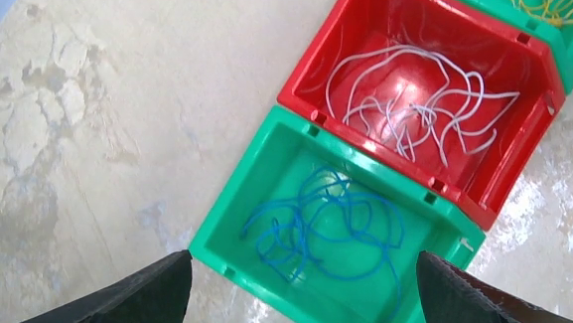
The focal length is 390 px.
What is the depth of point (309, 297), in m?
0.29
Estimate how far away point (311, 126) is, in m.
0.26
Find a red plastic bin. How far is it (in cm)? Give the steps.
Position in the image: (384, 8)
Edges: (326, 22), (534, 148)
Apparent size = √((534 − 326)² + (148 − 22)²) = 243 px
True size ≈ 17.9 cm
Depth = focal length × true size / apparent size = 390 × 17.9 / 243 = 28.7 cm
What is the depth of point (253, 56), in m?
0.35
